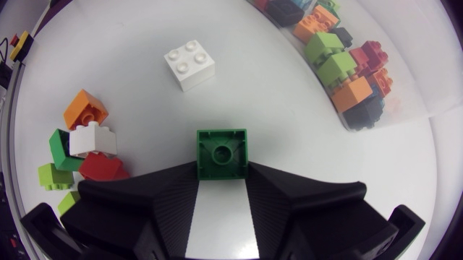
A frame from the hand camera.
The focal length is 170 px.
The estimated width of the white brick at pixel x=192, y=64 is 3.1 centimetres.
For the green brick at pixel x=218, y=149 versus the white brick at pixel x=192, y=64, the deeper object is the white brick.
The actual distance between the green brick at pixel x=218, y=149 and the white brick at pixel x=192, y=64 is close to 6.8 centimetres.
